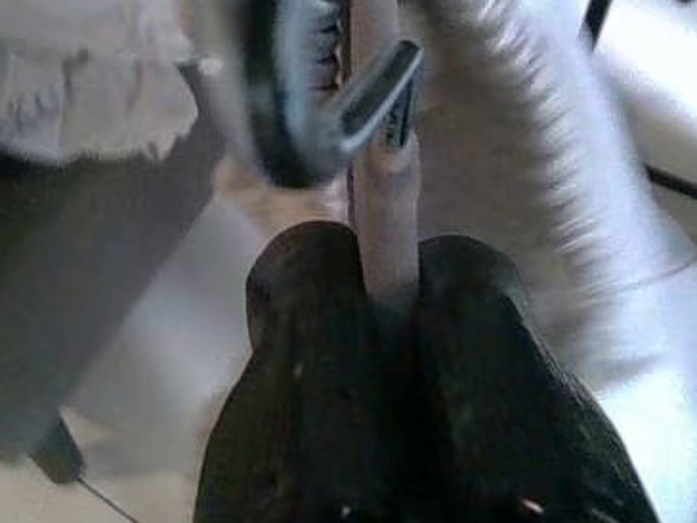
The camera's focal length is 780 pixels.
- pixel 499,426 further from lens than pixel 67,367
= no
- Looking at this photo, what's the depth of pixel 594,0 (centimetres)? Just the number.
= 84.3
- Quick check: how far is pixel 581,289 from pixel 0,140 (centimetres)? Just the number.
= 42.6
